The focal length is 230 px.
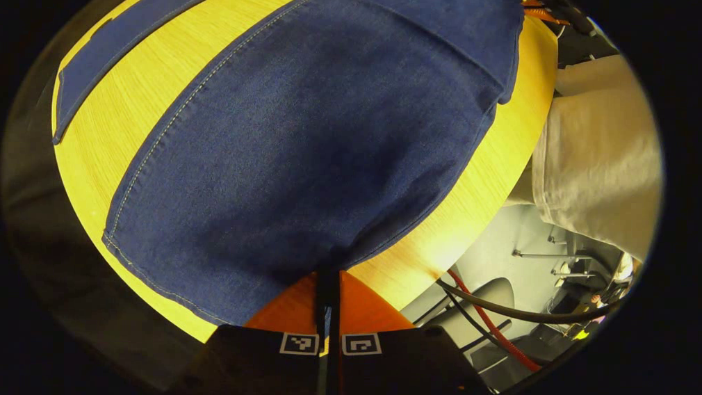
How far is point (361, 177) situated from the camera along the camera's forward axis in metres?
0.13

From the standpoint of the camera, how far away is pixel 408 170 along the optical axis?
130 millimetres

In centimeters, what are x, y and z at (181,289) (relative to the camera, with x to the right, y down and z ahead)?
(-12.6, 8.4, 11.9)

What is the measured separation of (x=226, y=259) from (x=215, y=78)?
0.441 ft

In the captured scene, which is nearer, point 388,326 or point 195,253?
point 388,326

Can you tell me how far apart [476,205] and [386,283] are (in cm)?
9.6

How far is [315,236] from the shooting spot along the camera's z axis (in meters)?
0.13

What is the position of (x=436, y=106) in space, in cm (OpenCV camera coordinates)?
(5.7, -6.6, 12.6)

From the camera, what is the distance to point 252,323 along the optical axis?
7.4 centimetres

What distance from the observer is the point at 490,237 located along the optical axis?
91.5 cm

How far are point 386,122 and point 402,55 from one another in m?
0.06

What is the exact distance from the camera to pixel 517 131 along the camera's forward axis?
0.499 ft

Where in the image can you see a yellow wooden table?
(116, 133)

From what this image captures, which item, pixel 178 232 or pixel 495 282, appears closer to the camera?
pixel 178 232

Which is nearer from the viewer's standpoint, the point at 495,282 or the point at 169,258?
the point at 169,258

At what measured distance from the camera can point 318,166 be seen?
0.12 meters

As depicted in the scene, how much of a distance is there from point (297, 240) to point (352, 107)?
95mm

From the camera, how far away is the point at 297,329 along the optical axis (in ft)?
0.24
